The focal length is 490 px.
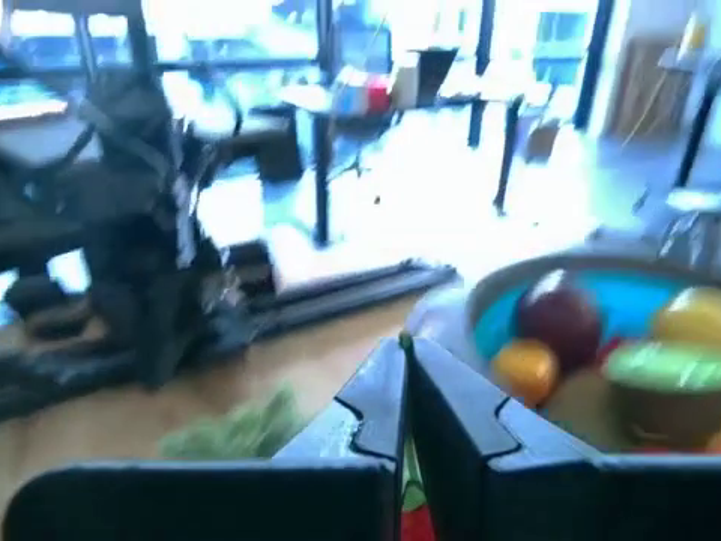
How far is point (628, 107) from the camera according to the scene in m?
4.79

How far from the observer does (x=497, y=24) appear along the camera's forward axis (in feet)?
13.86

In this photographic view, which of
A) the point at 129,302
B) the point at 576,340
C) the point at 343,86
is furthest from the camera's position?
the point at 343,86

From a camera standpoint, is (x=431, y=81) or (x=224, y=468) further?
(x=431, y=81)

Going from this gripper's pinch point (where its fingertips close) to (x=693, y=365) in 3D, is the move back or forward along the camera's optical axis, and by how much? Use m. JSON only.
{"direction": "forward", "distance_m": 0.085}

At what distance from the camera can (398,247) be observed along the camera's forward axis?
2.77 m

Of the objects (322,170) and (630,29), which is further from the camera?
(630,29)

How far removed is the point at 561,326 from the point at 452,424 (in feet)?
0.64

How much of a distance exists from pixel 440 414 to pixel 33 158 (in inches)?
33.58

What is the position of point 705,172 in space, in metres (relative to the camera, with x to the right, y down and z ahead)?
(2.467, -0.704, 3.424)

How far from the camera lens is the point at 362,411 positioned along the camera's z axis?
0.07 metres

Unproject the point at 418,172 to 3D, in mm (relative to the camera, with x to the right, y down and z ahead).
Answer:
(477, -809, 3999)

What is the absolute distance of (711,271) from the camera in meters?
0.28

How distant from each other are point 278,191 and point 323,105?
46.61 inches

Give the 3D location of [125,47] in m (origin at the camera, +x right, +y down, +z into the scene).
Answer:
(-0.177, -0.168, 0.366)

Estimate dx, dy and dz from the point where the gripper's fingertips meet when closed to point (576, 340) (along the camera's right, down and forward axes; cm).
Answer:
(9.6, 1.6, 13.2)

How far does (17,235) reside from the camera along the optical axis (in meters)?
0.68

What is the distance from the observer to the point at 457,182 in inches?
148.61

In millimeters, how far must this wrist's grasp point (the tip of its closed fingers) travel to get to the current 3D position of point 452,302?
138

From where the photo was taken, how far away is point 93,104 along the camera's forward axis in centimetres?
33.9

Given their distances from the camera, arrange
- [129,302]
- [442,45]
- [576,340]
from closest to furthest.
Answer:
[576,340]
[129,302]
[442,45]

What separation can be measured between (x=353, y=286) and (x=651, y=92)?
524.1 centimetres

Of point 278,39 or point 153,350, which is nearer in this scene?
point 153,350

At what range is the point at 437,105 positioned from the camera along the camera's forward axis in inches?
95.86

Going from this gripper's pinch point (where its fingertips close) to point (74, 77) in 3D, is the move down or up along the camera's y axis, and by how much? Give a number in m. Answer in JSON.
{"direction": "up", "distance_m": 0.158}

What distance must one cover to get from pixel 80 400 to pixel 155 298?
8.88 inches

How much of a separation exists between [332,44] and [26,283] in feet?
11.48
